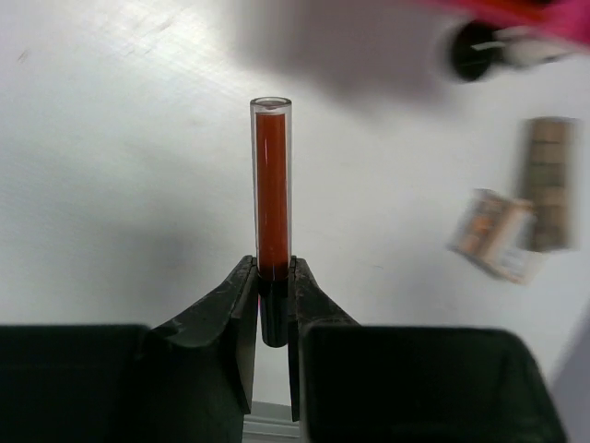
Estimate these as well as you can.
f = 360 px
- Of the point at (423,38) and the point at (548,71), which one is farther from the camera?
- the point at (548,71)
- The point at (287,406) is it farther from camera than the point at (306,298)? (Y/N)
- Y
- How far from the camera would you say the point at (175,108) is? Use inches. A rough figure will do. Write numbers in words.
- nine inches
